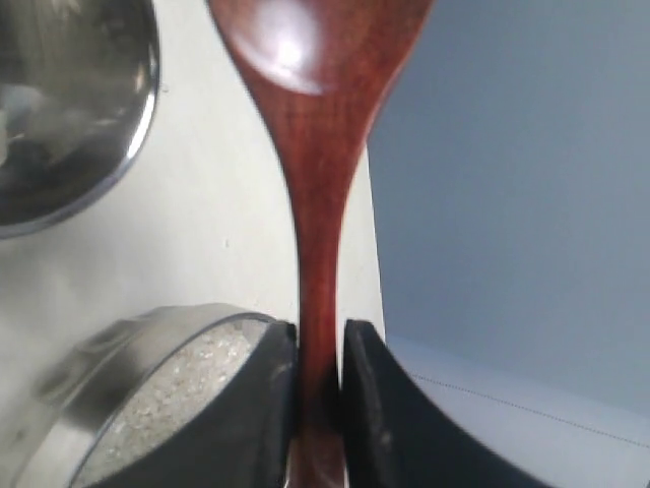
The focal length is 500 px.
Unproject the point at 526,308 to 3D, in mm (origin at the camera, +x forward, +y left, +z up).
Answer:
(774, -311, -131)

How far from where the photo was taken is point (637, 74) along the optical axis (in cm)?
51.7

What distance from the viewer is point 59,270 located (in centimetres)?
18.3

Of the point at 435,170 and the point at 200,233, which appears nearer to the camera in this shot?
the point at 200,233

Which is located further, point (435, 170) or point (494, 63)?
point (435, 170)

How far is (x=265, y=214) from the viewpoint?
0.964 feet

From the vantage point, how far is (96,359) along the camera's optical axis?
0.491 ft

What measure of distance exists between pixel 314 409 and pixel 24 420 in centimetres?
9.6

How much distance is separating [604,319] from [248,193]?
2.102ft

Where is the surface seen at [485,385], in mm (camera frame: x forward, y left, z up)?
(925, -297, -298)

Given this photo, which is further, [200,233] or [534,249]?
[534,249]

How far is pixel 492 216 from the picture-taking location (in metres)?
0.704

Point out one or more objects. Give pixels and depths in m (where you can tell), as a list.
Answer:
- cup (61, 61)
- spoon (316, 203): 0.093 m

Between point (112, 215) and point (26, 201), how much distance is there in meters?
0.107

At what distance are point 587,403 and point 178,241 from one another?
2.718 feet

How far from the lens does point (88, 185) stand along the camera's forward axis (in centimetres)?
10.2

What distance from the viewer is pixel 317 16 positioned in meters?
0.087

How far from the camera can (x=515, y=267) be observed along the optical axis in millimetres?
738
